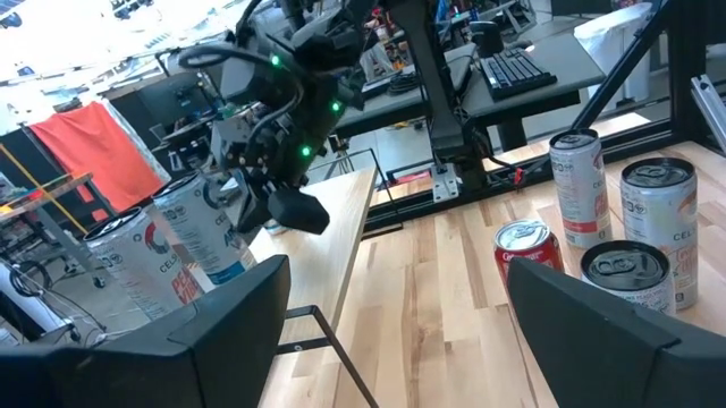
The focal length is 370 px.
The forward distance from the fingertips along the approach axis to the silver can at x=659, y=183 is 22.0 centimetres.
The left/right gap between the gripper fingers and the red can at x=525, y=239 measures 15.3 centimetres right.
The left-right offset of the silver can at x=659, y=183 with respect to the end effector is 25.3 centimetres right.
For the fingertips to be even with the red can at x=525, y=239, the arm must advance 24.7 centimetres.
